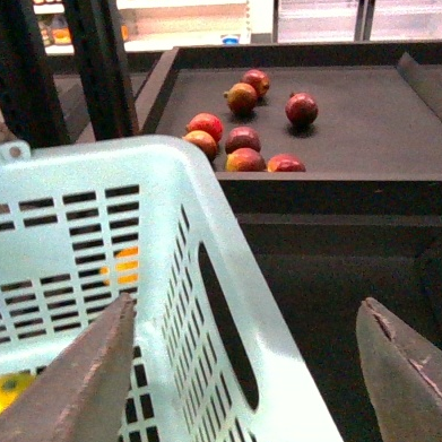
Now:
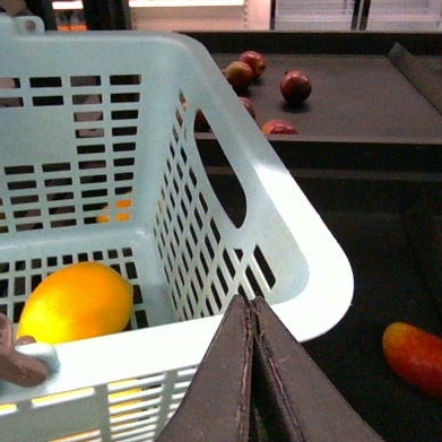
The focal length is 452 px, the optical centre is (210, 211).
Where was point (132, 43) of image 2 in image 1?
[126, 157]
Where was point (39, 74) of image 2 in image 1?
[28, 197]
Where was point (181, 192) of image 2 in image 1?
[188, 314]
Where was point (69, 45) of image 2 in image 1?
[58, 167]
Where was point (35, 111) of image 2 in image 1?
[28, 231]
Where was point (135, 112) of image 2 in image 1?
[135, 220]
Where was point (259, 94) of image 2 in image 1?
[264, 115]
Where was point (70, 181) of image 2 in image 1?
[71, 289]
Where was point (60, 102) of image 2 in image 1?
[54, 220]
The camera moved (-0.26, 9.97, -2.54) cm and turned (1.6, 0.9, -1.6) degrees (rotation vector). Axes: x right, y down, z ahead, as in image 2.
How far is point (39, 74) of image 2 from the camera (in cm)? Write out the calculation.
Match in image 1: (28, 197)
Lens distortion: small
Corrected for the turn = (28, 197) rotated by (-1.6, -0.9, 1.6) degrees = (20, 204)
Parallax in y = 204 - 74 = 130 px
Pixels from centre = 204 - 211 = -7 px
Depth = (focal length * move down - pixels from centre * move ahead) / parallax = (452 * 9.97 - (-7) * (-2.54)) / 130 = (4506.44 - 17.78) / 130 = 4488.66 / 130 = 34.5 cm
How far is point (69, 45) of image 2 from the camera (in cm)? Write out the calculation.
Match in image 1: (58, 167)
Lens distortion: small
Corrected for the turn = (58, 167) rotated by (-1.6, -0.9, 1.6) degrees = (52, 175)
Parallax in y = 175 - 45 = 130 px
Pixels from centre = 175 - 211 = -36 px
Depth = (focal length * move down - pixels from centre * move ahead) / parallax = (452 * 9.97 - (-36) * (-2.54)) / 130 = (4506.44 - 91.44) / 130 = 4415 / 130 = 34.0 cm
